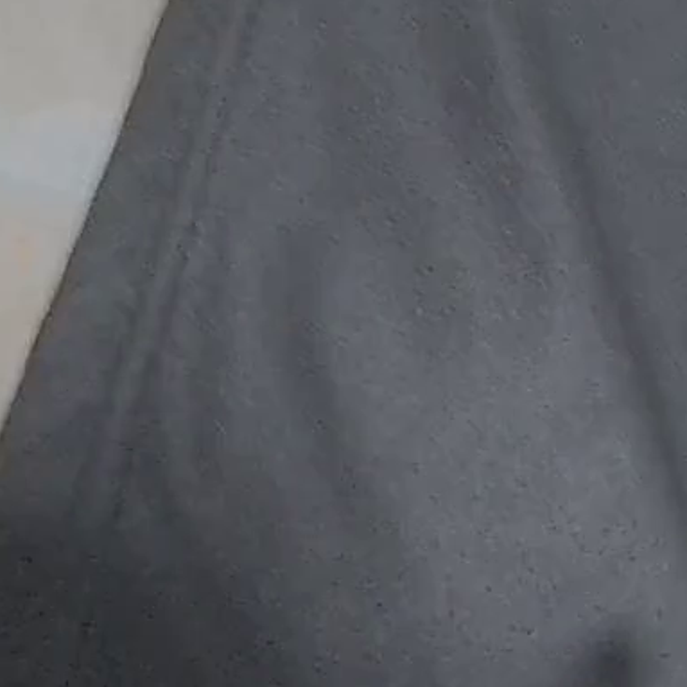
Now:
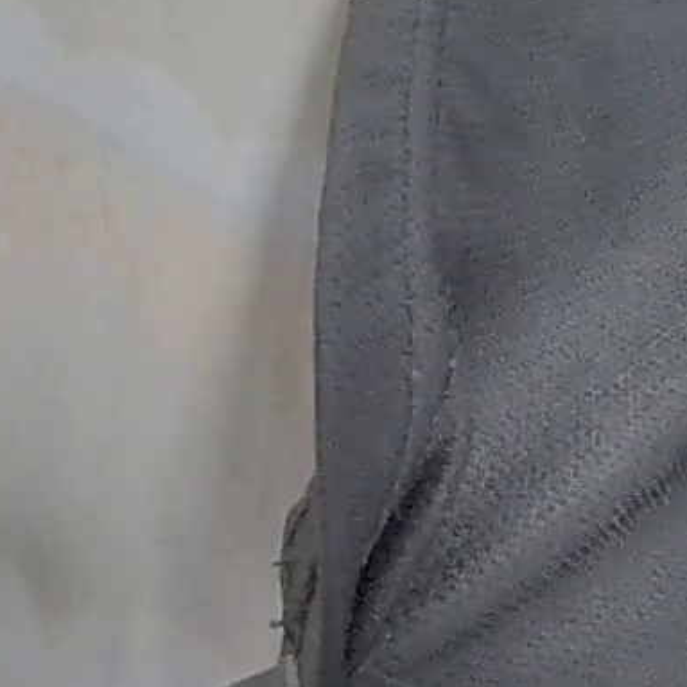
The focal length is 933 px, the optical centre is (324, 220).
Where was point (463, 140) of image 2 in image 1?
[299, 79]
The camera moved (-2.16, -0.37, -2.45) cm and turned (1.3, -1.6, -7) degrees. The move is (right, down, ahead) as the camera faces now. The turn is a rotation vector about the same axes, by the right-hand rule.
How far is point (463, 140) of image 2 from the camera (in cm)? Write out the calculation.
In image 1: (299, 79)
Lens distortion: small
With the camera's turn undone = (299, 79) rotated by (-1.3, 1.6, 7) degrees = (341, 100)
Disparity in x = 341 - 463 = -122 px
Pixels from centre = 341 - 324 = 17 px
Depth = (focal length * move right - pixels from centre * move ahead) / disparity = (933 * (-2.16) - 17 * (-2.45)) / (-122) = (-2015.28 - (-41.65)) / (-122) = -1973.63 / (-122) = 16.2 cm
